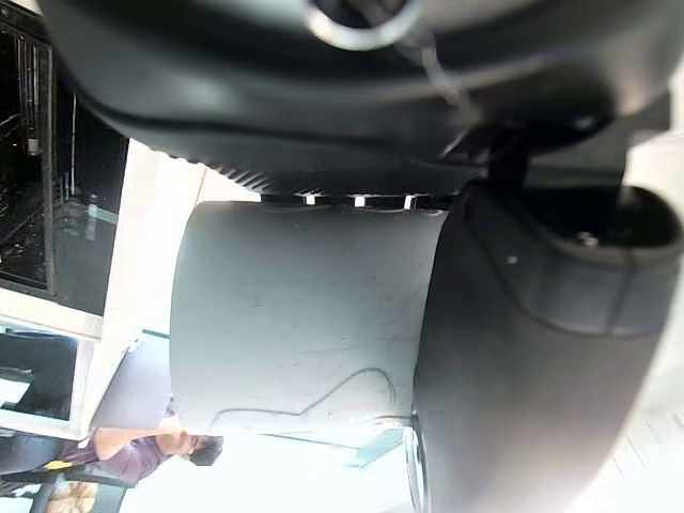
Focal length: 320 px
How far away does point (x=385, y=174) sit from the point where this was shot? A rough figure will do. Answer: 0.07m
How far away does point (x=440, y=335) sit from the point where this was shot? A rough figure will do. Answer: 0.06m
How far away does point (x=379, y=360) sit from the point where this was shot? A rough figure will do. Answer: 0.07m
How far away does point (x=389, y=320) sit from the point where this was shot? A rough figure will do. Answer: 0.07m
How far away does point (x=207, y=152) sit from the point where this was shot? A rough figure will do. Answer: 0.06m
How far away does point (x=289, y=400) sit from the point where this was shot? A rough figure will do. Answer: 0.07m
